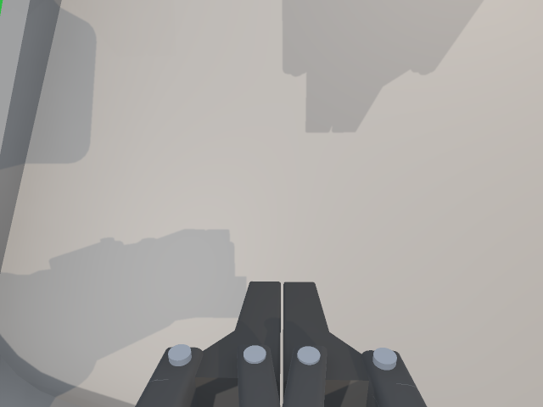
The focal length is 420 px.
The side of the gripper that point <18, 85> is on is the left.
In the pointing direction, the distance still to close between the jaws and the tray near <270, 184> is 6 cm.
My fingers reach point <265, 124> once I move 1 cm to the left, 4 cm up and 6 cm forward.
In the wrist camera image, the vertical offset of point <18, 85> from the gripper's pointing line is 6 cm up.
